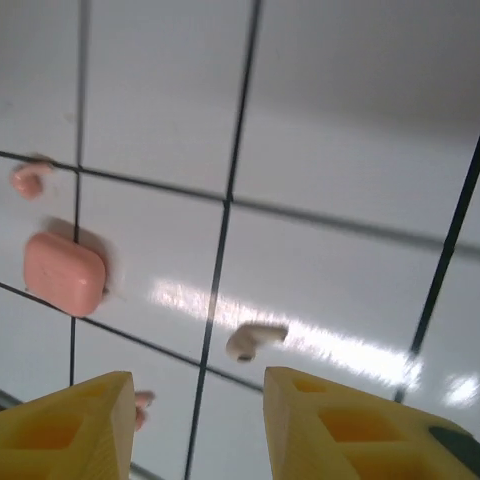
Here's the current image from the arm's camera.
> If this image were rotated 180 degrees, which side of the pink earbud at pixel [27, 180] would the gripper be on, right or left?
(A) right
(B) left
B
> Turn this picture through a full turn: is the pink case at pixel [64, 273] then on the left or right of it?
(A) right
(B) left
B
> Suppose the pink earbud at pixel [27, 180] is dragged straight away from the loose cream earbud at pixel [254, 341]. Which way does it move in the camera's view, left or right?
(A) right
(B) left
B
